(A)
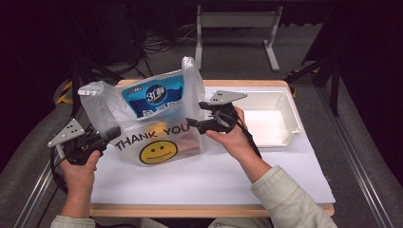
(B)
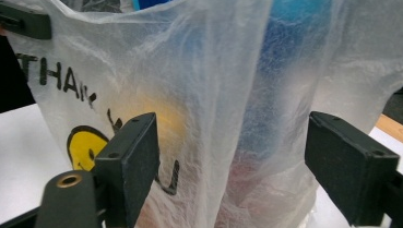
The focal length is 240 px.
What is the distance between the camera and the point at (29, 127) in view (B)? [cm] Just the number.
37.4

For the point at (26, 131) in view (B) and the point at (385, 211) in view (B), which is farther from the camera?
point at (26, 131) in view (B)

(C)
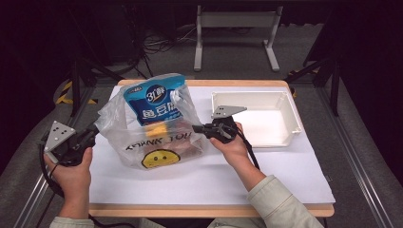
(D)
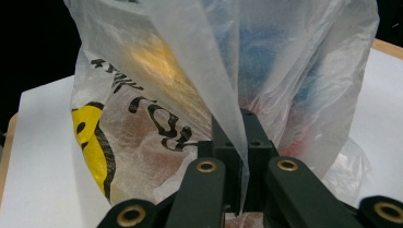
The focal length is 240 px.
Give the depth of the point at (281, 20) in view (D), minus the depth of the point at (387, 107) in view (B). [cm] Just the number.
-120.6

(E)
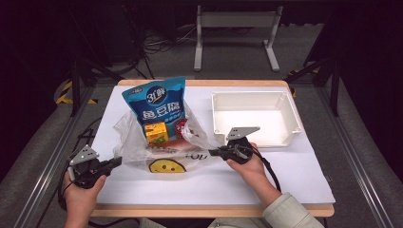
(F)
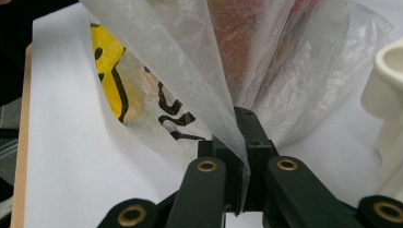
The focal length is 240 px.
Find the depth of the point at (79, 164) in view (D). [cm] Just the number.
27.0

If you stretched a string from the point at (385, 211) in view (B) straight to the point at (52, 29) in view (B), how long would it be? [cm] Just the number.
25.3

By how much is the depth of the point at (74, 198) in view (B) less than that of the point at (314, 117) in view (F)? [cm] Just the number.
10.9

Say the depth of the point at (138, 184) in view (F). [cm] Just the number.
17.0

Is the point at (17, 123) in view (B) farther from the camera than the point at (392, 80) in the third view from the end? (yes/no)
yes

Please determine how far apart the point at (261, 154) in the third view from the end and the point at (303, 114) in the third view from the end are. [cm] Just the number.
10.4

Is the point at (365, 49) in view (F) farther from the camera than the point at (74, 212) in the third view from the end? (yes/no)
no

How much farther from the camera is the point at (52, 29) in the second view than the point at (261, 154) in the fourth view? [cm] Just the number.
13.1

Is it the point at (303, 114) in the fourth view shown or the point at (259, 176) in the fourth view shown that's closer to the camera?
point at (259, 176) in the fourth view shown

